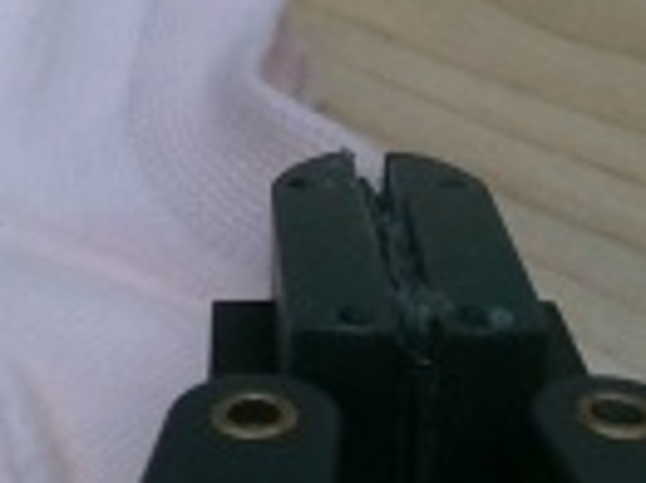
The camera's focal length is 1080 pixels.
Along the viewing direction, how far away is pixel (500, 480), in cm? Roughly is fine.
Roughly 8 centimetres
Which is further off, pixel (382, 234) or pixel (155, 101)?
Pixel (155, 101)
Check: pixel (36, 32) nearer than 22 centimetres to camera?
Yes
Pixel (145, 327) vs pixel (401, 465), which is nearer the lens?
Pixel (401, 465)
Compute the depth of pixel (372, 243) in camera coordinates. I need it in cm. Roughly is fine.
Roughly 9 centimetres
